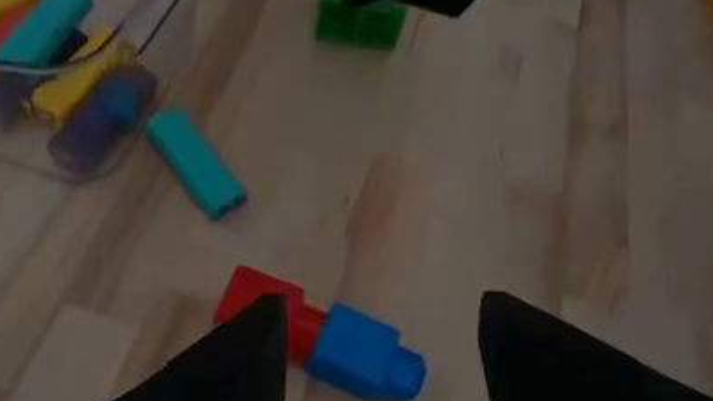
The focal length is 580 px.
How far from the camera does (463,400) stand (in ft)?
1.045

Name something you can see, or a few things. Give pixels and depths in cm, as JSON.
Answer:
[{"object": "red-and-blue joined brick", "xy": [334, 341], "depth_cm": 28.6}]

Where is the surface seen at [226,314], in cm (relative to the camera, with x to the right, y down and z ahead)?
(-6.4, 5.6, 28.2)

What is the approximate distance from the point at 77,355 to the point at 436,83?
304mm

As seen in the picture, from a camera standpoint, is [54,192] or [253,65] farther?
[253,65]

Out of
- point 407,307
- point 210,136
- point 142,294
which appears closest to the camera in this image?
point 142,294

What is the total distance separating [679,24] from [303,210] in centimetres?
42.6

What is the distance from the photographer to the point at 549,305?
363 mm

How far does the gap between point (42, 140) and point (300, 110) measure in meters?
0.162

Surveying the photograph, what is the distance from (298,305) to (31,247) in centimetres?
15.0

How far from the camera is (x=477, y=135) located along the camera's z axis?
1.391ft

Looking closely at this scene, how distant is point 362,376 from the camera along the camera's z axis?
282 mm

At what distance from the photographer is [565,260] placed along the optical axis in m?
0.384

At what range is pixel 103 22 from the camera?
0.399 meters

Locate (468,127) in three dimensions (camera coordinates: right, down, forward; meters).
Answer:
(0.081, -0.052, 0.426)

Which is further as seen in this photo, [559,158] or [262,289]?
[559,158]

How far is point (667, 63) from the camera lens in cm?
52.0

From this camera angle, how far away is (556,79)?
1.560 ft
